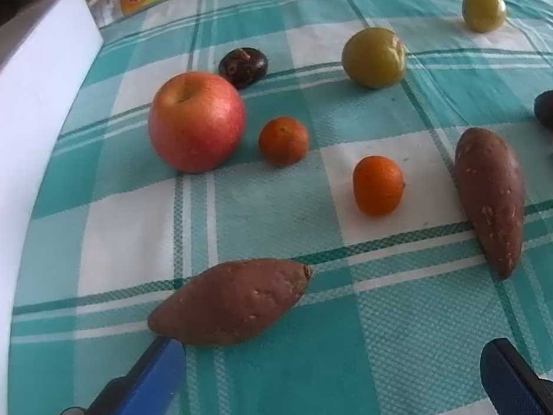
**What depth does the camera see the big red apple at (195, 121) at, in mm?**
192 millimeters.

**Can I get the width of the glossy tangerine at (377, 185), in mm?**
Around 27 millimeters across.

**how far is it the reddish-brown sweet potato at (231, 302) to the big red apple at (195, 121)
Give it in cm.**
approx 10.8 centimeters

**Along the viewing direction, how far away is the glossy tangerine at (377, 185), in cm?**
The depth is 18.6 centimeters.

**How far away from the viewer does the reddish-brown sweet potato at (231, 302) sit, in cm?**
I'd say 15.0 centimeters.

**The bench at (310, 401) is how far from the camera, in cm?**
Looks like 16.0 centimeters.

